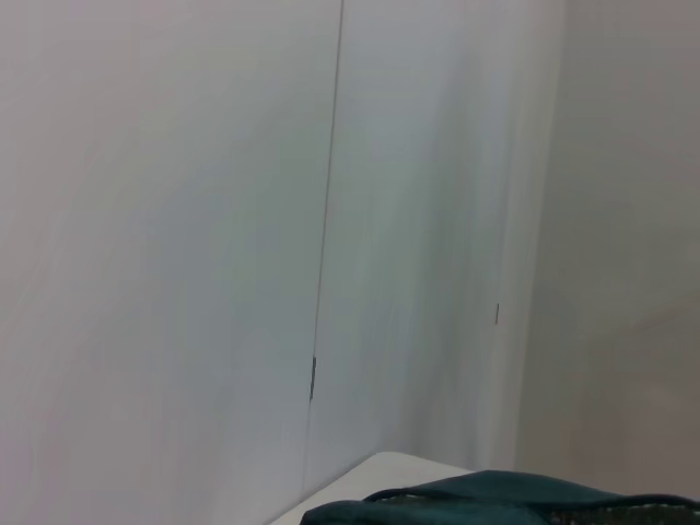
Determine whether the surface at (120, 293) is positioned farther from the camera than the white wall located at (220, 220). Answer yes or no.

No

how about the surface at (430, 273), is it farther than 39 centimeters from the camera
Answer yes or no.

Yes

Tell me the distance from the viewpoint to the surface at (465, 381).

Its depth is about 112.1 centimeters.

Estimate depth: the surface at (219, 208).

That's 47.6 centimeters.

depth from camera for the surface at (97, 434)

Depth: 40.0 centimeters.

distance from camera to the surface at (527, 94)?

126.3 centimeters.

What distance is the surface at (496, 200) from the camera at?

115.2 centimeters or so.

